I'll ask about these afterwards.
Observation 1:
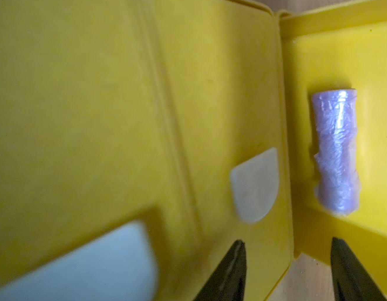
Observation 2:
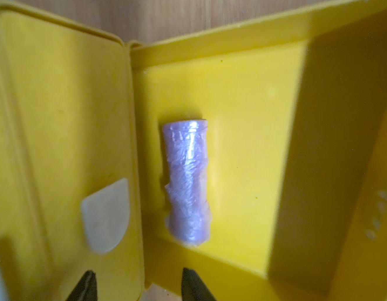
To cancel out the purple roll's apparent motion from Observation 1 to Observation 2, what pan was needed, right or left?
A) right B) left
B) left
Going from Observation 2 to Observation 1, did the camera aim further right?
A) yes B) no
B) no
